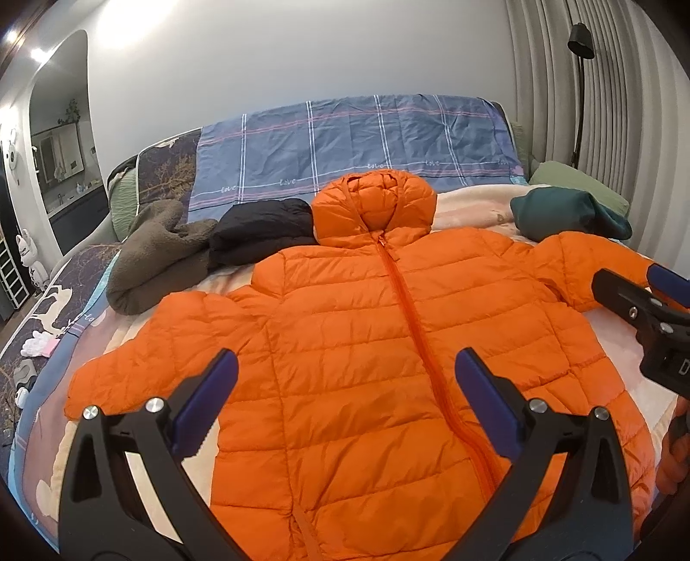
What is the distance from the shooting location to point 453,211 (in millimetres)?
647

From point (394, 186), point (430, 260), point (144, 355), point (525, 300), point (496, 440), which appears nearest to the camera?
point (496, 440)

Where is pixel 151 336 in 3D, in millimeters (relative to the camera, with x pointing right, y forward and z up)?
(-226, 241, -72)

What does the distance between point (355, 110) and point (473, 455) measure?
121.7cm

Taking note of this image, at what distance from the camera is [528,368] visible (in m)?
0.20

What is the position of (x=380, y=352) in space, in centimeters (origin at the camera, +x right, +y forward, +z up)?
(3.2, 23.8, -7.3)

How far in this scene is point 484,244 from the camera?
1.237 ft

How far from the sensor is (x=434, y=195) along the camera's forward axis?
17.78 inches

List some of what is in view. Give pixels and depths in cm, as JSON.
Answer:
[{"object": "black garment", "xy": [262, 228], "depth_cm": 44.8}, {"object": "brown fleece", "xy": [160, 254], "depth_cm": 38.5}, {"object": "orange hooded puffer jacket", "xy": [353, 328], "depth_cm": 26.5}, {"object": "blue plaid sheet", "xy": [353, 142], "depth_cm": 100.6}]

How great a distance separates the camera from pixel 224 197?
3.075ft

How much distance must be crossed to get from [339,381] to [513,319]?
0.662 ft

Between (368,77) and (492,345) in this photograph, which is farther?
(368,77)

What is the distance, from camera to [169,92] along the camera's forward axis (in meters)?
0.91

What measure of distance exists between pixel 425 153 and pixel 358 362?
103.0cm

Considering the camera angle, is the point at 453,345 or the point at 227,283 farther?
the point at 227,283

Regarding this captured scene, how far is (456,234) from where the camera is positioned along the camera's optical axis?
0.41 meters

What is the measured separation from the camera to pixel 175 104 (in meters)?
0.94

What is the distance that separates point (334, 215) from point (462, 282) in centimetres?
23.2
